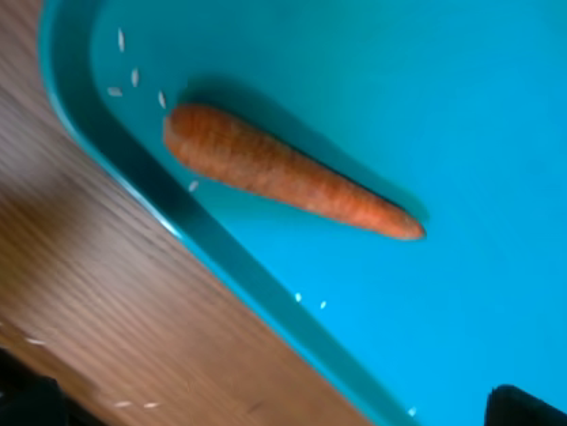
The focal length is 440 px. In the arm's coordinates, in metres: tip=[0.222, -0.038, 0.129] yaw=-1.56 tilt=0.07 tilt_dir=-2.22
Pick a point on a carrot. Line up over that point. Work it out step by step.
Carrot: pixel (215, 143)
Spot straight below the gripper: (261, 200)
Gap right in the image ≈ -0.019 m
Gap up in the image ≈ 0.026 m
Image right, in the arm's axes = (cos(yaw), sin(yaw)) = (cos(-1.56), sin(-1.56)) = (0.011, -1.000)
Image up, in the arm's axes = (-sin(yaw), cos(yaw)) = (1.000, 0.011)
Move = gap right * image right + gap up * image up = -0.019 * (0.011, -1.000) + 0.026 * (1.000, 0.011) = (0.026, 0.019) m
Target = tip + move = (0.222, -0.038) + (0.026, 0.019) = (0.248, -0.019) m
Length of the move = sqrt(0.026^2 + 0.019^2) = 0.032 m
Lined up already (within 0.02 m)? 0.032 >= 0.02, so no
